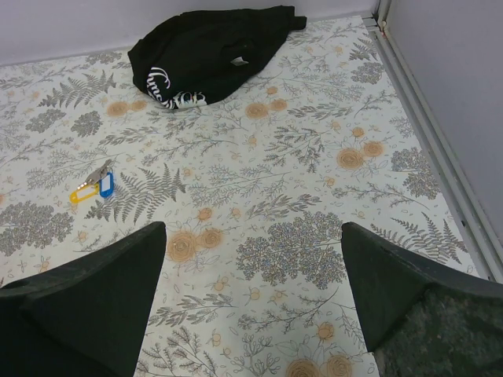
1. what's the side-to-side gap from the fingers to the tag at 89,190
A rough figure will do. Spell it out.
Twenty-six centimetres left
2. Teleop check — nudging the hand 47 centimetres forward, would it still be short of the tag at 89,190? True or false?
False
